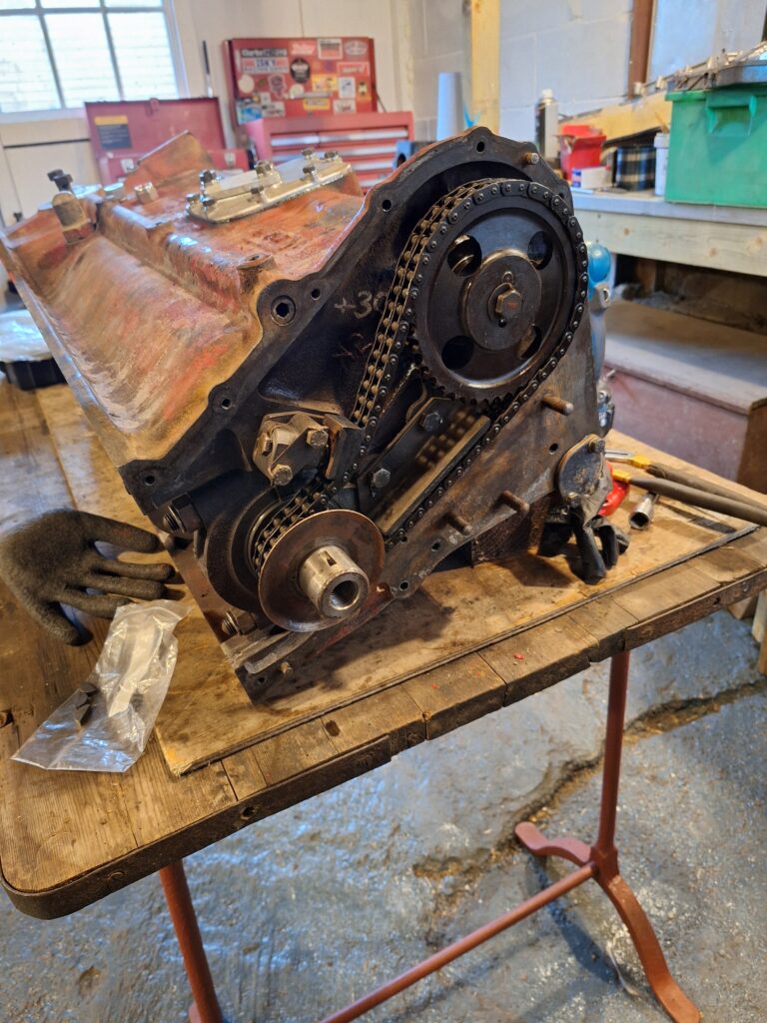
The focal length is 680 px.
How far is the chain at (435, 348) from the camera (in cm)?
43.0
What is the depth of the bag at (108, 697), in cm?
53.9
